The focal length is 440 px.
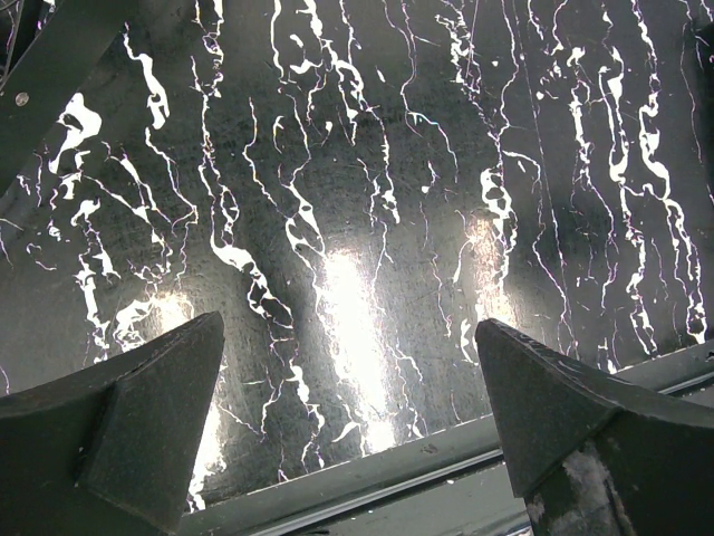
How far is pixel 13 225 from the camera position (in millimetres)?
286

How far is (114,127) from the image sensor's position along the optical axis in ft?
0.982

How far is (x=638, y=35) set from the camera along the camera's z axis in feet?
1.304

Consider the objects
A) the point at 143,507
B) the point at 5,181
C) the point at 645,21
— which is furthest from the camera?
the point at 645,21

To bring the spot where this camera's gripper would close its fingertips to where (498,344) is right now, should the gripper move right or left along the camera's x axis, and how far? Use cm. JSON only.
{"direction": "right", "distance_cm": 4.4}

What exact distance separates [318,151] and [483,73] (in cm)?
15.8

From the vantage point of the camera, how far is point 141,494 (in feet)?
0.299

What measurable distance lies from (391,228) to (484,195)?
0.285 feet

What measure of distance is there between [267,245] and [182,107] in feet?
0.376

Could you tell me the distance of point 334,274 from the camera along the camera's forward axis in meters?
0.335

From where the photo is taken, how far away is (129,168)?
0.990 feet

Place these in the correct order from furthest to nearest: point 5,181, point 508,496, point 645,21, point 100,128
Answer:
point 645,21
point 508,496
point 100,128
point 5,181

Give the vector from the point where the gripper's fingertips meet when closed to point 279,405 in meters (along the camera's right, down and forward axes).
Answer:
(-0.058, 0.081, 0.178)

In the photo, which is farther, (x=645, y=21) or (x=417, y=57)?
(x=645, y=21)

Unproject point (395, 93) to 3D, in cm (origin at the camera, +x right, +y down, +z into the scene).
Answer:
(2.9, -14.2, 34.5)

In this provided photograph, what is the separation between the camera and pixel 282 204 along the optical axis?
326 mm

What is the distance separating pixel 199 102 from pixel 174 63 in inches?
1.25

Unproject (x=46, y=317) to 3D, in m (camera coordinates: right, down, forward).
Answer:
(-0.211, 0.031, 0.291)

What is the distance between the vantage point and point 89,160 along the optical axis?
296 mm

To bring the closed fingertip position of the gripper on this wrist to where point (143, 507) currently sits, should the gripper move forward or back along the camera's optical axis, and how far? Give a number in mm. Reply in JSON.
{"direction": "back", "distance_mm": 57}

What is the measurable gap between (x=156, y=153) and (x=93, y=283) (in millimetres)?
100

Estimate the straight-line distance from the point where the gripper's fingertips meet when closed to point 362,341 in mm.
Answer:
195

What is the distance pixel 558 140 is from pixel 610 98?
2.72 inches

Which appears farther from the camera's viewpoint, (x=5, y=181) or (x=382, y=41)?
(x=382, y=41)

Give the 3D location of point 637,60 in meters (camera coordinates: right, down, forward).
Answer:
(0.258, -0.195, 0.398)

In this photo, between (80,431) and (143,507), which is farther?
(143,507)

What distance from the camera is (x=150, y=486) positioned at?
0.095m
